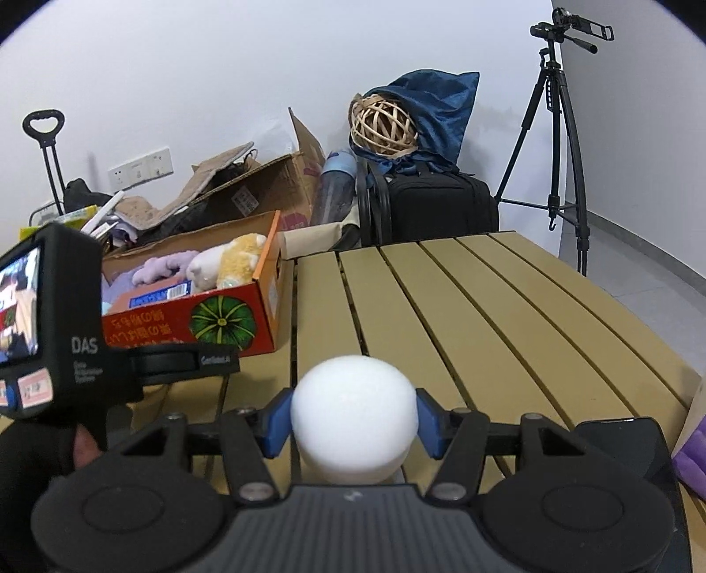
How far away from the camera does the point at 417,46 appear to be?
0.737 metres

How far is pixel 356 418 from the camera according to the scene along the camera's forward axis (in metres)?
0.106

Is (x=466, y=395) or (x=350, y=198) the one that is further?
(x=350, y=198)

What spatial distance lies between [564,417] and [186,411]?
0.917 feet

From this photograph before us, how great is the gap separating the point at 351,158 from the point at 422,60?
0.549m

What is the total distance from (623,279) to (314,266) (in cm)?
179.6

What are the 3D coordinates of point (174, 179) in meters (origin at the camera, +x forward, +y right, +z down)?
(0.880, -0.584, -0.452)

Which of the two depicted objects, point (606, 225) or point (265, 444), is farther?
point (606, 225)

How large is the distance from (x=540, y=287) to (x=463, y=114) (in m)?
0.619

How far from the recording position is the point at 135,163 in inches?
32.31

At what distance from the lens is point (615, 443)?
0.143 meters

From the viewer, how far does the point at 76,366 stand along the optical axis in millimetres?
108

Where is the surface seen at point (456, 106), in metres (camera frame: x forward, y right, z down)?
(0.674, 0.256, -0.537)

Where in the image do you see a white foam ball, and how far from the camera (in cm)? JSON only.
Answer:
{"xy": [353, 414], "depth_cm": 10.7}

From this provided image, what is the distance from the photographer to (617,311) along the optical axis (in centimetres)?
26.8

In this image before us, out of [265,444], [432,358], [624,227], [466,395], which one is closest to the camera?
[265,444]

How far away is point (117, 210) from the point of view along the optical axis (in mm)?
518

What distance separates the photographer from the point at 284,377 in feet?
0.834
